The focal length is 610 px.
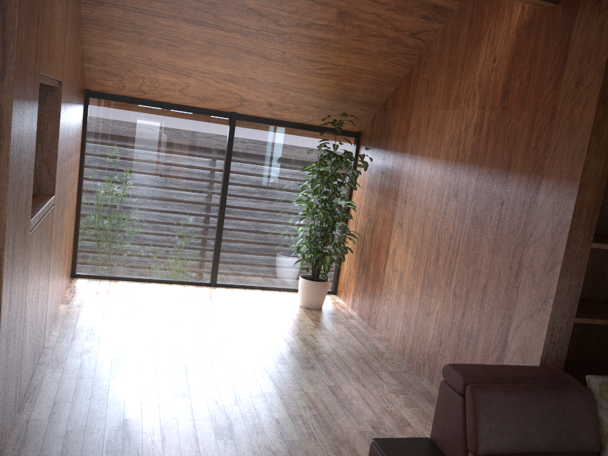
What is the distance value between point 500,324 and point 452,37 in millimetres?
1996

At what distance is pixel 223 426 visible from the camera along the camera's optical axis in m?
3.00

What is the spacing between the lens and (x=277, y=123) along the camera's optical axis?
540 cm

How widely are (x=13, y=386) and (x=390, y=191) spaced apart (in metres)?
3.09

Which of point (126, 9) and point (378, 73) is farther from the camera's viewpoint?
point (378, 73)

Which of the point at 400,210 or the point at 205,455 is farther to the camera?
the point at 400,210

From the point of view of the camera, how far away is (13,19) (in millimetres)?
2075

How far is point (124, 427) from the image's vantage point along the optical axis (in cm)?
286

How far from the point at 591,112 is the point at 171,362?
2678 mm

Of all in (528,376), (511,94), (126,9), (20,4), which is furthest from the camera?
(126,9)

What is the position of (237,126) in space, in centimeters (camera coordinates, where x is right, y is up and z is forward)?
(-58, 88, 534)

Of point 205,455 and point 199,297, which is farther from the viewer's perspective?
point 199,297

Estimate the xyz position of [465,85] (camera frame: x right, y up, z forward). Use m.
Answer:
(1.03, 0.91, 3.88)

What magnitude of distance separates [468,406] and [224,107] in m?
3.52

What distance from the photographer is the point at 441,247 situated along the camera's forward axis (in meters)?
3.97

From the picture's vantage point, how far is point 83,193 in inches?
201

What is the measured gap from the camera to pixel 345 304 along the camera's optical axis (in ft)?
18.2

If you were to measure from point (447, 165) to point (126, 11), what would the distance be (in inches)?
93.1

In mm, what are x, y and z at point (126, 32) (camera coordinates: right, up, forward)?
(-1234, 1359, 4314)

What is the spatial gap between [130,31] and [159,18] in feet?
0.87

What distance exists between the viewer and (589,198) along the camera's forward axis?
2816 mm

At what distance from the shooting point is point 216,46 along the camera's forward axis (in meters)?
4.46

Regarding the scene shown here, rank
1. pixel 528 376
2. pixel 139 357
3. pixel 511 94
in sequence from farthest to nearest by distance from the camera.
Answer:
pixel 139 357 → pixel 511 94 → pixel 528 376
